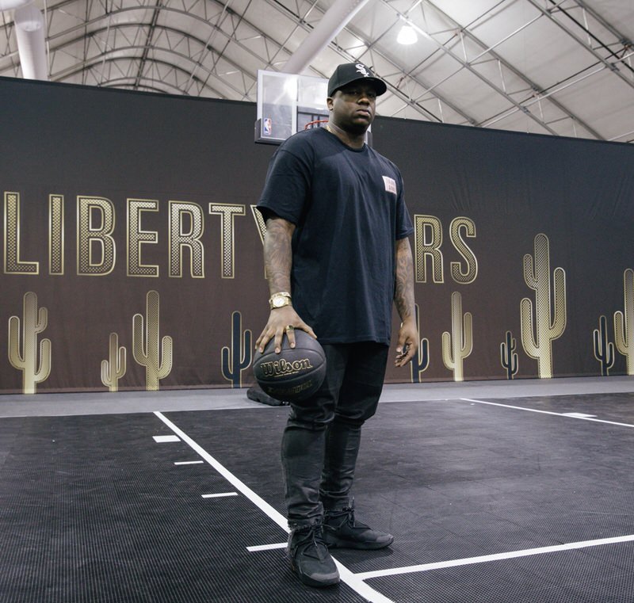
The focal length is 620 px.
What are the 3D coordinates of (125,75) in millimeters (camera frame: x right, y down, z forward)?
(-4665, -5505, 15078)

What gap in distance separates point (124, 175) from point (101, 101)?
76 centimetres

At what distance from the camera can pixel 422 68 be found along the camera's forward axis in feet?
35.8

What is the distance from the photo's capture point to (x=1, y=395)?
5.66m

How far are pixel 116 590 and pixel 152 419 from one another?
9.02 feet

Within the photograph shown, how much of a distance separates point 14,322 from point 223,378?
79.6 inches

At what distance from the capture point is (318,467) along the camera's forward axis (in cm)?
151

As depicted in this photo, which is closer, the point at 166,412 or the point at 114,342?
the point at 166,412

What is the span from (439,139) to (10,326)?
4959mm

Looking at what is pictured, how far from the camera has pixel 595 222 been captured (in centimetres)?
774

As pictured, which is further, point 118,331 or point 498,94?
point 498,94

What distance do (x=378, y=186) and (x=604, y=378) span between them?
6.56 meters

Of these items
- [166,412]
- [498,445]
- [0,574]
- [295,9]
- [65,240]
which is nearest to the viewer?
[0,574]

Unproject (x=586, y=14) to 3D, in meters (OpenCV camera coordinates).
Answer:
(3.75, -3.99, 8.59)

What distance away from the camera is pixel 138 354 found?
606 cm

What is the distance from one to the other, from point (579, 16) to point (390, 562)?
9.17 metres

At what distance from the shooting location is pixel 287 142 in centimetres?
160

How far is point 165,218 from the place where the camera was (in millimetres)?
6242

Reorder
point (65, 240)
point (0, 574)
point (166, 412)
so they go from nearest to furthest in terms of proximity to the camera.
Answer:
point (0, 574), point (166, 412), point (65, 240)

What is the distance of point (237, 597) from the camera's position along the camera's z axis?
134 cm

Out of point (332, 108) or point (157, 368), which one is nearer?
point (332, 108)

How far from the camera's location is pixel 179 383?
6137 mm

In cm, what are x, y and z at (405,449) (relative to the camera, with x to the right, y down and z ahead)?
(43, 72, 300)
